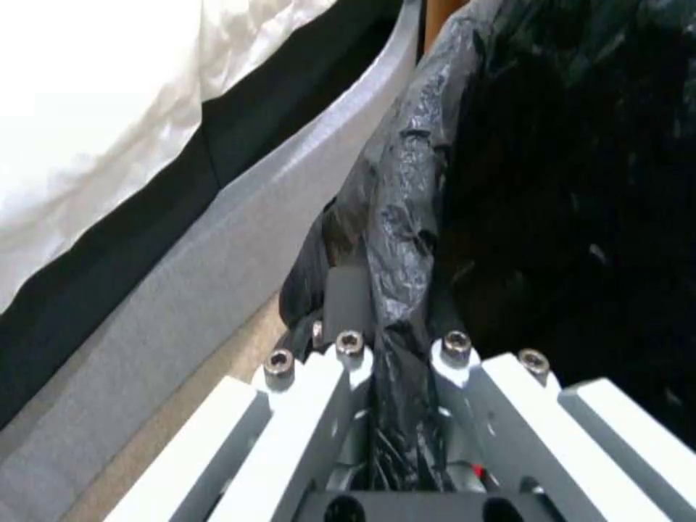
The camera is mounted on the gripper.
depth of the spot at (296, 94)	59.5 cm
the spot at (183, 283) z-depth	49.5 cm
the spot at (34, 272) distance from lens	30.8 cm
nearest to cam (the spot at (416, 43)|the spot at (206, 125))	the spot at (206, 125)
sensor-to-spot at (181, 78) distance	36.3 cm
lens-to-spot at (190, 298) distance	51.4 cm
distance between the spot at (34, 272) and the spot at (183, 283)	19.3 cm
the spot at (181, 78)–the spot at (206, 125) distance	10.8 cm
